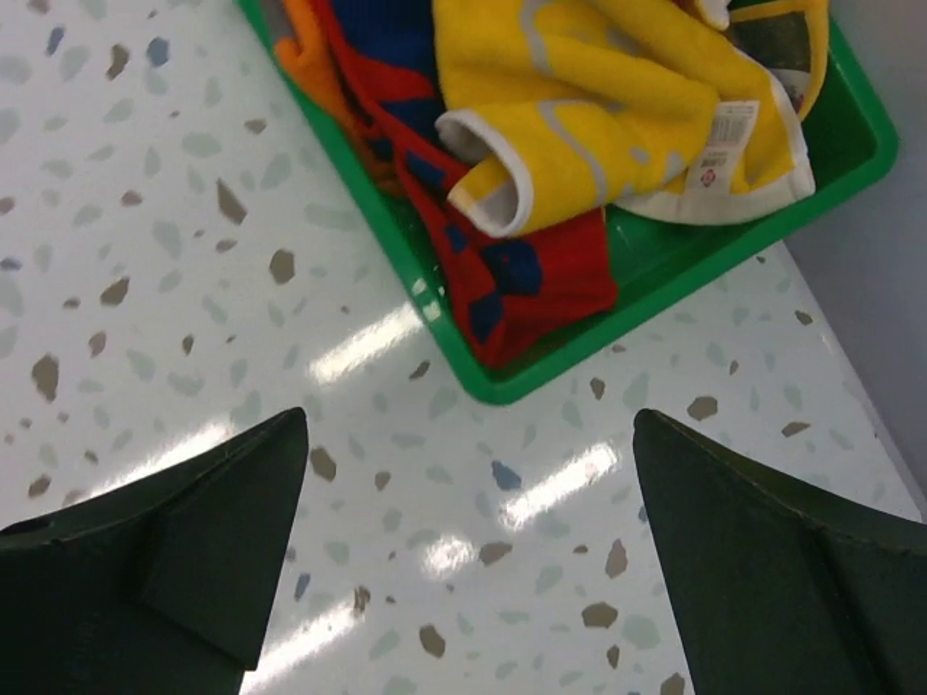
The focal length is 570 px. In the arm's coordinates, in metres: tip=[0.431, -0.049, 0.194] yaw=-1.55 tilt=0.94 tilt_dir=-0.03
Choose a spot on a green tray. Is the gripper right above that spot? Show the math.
Green tray: pixel (478, 369)
Where the gripper would land: (453, 406)
Error right in the image: about 0.010 m
Error up in the image: about 0.019 m
Image right, in the arm's axes = (cos(yaw), sin(yaw)) = (cos(-1.55), sin(-1.55)) = (0.021, -1.000)
Image up, in the arm's axes = (-sin(yaw), cos(yaw)) = (1.000, 0.021)
Move = error right * image right + error up * image up = 0.010 * (0.021, -1.000) + 0.019 * (1.000, 0.021) = (0.019, -0.010) m
Goal = tip + move = (0.431, -0.049) + (0.019, -0.010) = (0.450, -0.059) m
Distance to move = sqrt(0.019^2 + (-0.010)^2) = 0.021 m
Lined up (within 0.02 m)? 0.021 >= 0.02, so no
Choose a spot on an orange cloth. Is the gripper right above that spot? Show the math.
Orange cloth: pixel (297, 44)
Where the gripper would land: (453, 406)
Error right in the image: about -0.069 m
Error up in the image: about 0.156 m
Image right, in the arm's axes = (cos(yaw), sin(yaw)) = (cos(-1.55), sin(-1.55)) = (0.021, -1.000)
Image up, in the arm's axes = (-sin(yaw), cos(yaw)) = (1.000, 0.021)
Move = error right * image right + error up * image up = -0.069 * (0.021, -1.000) + 0.156 * (1.000, 0.021) = (0.155, 0.072) m
Goal = tip + move = (0.431, -0.049) + (0.155, 0.072) = (0.586, 0.023) m
Distance to move = sqrt(0.155^2 + 0.072^2) = 0.171 m
Lined up (within 0.02 m)? 0.171 >= 0.02, so no
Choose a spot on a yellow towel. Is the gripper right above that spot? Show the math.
Yellow towel: pixel (609, 102)
Where the gripper would land: (453, 406)
Error right in the image: about 0.073 m
Error up in the image: about 0.148 m
Image right, in the arm's axes = (cos(yaw), sin(yaw)) = (cos(-1.55), sin(-1.55)) = (0.021, -1.000)
Image up, in the arm's axes = (-sin(yaw), cos(yaw)) = (1.000, 0.021)
Move = error right * image right + error up * image up = 0.073 * (0.021, -1.000) + 0.148 * (1.000, 0.021) = (0.150, -0.070) m
Goal = tip + move = (0.431, -0.049) + (0.150, -0.070) = (0.581, -0.119) m
Distance to move = sqrt(0.150^2 + (-0.070)^2) = 0.166 m
Lined up (within 0.02 m)? 0.166 >= 0.02, so no
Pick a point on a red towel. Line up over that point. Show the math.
Red towel: pixel (529, 277)
Where the gripper would land: (453, 406)
Error right in the image: about 0.039 m
Error up in the image: about 0.069 m
Image right, in the arm's axes = (cos(yaw), sin(yaw)) = (cos(-1.55), sin(-1.55)) = (0.021, -1.000)
Image up, in the arm's axes = (-sin(yaw), cos(yaw)) = (1.000, 0.021)
Move = error right * image right + error up * image up = 0.039 * (0.021, -1.000) + 0.069 * (1.000, 0.021) = (0.070, -0.038) m
Goal = tip + move = (0.431, -0.049) + (0.070, -0.038) = (0.501, -0.087) m
Distance to move = sqrt(0.070^2 + (-0.038)^2) = 0.080 m
Lined up before moving (within 0.02 m)? 0.080 >= 0.02, so no
